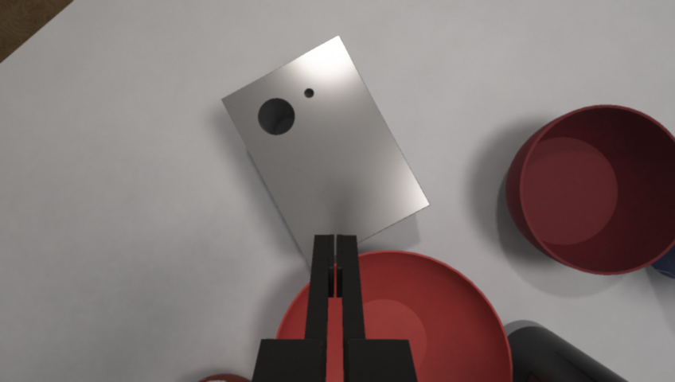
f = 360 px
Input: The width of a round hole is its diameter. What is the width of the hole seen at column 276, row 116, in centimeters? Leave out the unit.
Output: 2.6
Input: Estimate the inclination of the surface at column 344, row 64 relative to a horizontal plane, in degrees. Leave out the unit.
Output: 0
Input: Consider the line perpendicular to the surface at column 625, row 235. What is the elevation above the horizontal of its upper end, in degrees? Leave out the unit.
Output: 19
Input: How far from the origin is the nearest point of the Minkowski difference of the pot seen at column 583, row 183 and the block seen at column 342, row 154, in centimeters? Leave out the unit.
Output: 6.4
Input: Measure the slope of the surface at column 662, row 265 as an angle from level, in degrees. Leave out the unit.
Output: 90
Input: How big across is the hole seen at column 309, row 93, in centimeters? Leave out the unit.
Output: 0.7
